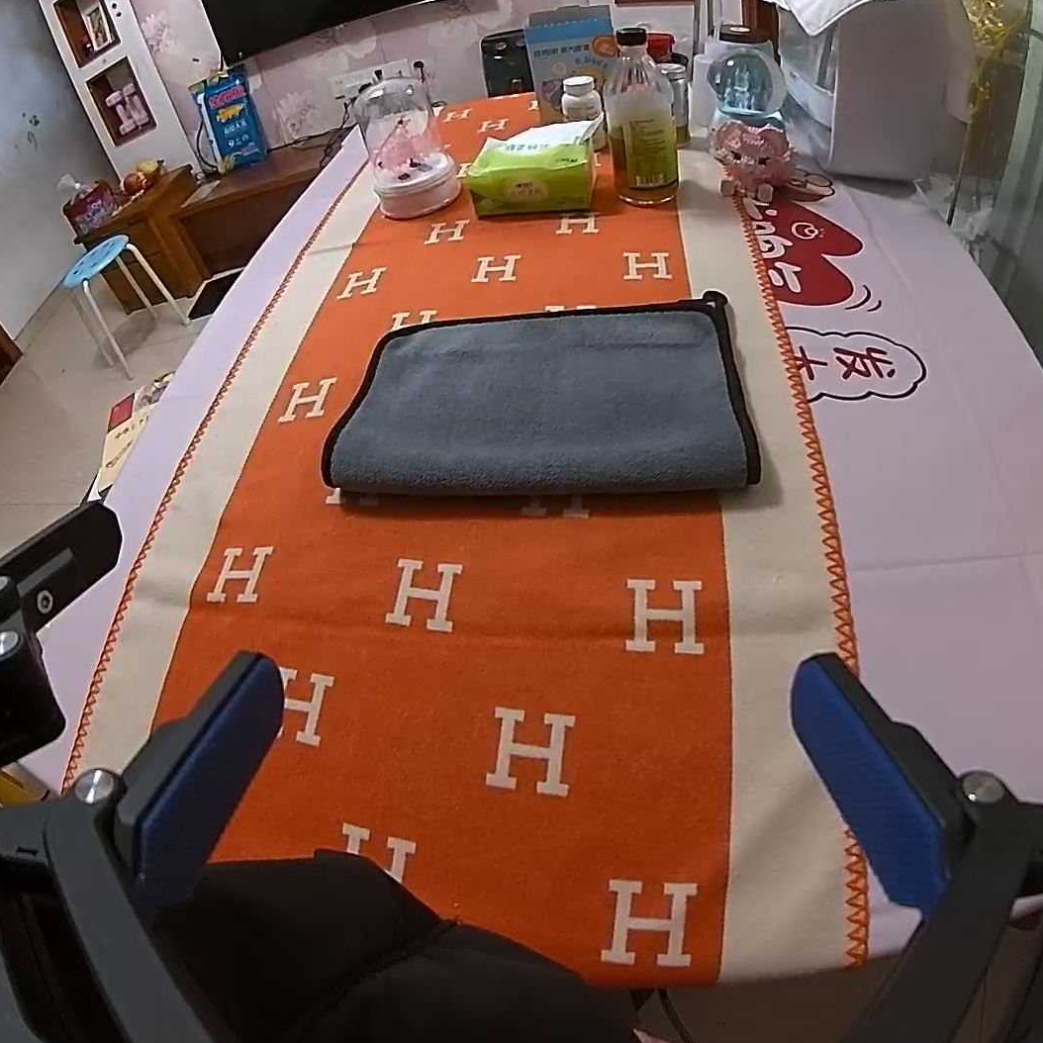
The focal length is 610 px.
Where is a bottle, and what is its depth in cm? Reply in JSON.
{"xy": [641, 127], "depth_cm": 54.1}
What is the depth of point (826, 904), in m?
0.223
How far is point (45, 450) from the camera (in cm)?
185.5
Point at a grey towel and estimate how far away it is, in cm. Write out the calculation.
Pixel: (592, 400)
Endpoints: (331, 433), (741, 388)
Size in the image = √((741 − 331)² + (433 − 388)²) = 412 px
Physical size ≈ 29.9 cm
Distance from the camera = focal length × physical size ÷ size in the image = 610 × 29.9 ÷ 412 = 44.3 cm
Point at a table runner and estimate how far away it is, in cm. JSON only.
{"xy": [536, 704], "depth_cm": 32.1}
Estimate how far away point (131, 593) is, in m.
0.410
